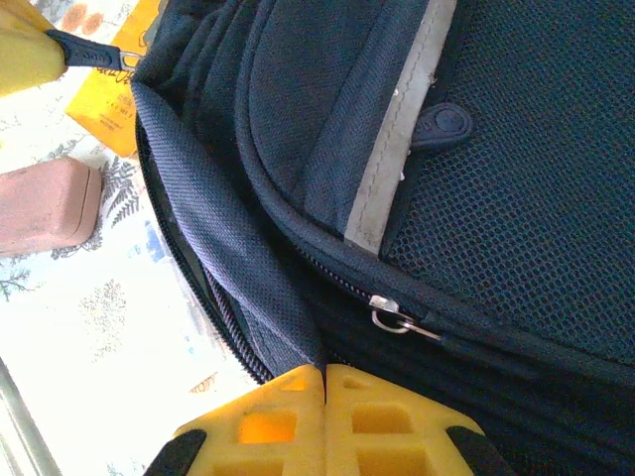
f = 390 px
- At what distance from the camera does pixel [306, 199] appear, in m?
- 0.103m
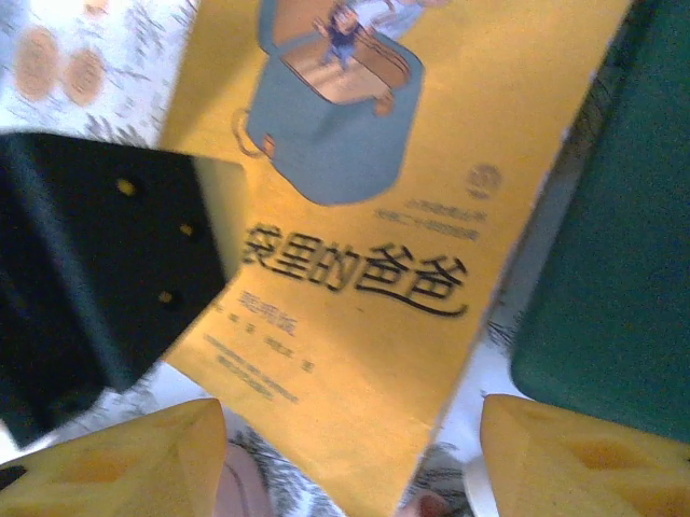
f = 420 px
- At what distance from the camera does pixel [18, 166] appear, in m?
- 0.074m
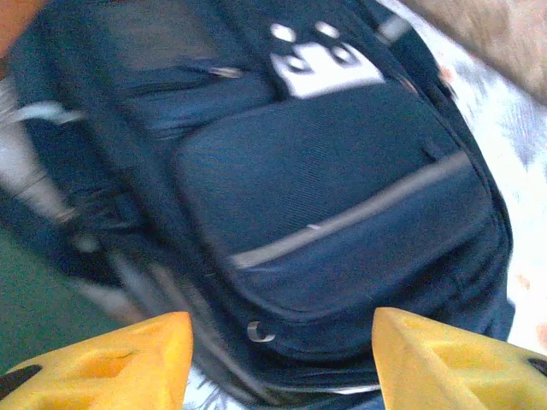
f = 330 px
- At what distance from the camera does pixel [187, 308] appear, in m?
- 0.195m
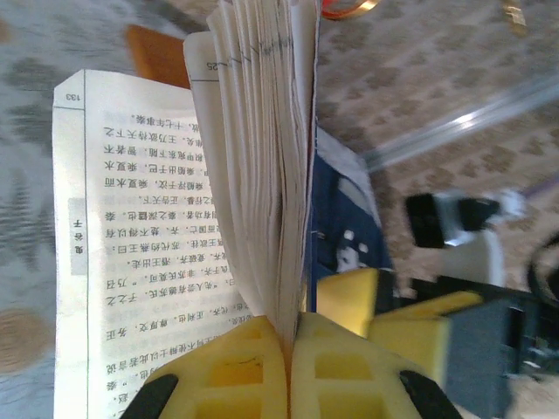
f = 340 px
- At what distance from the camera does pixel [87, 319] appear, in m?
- 0.245m
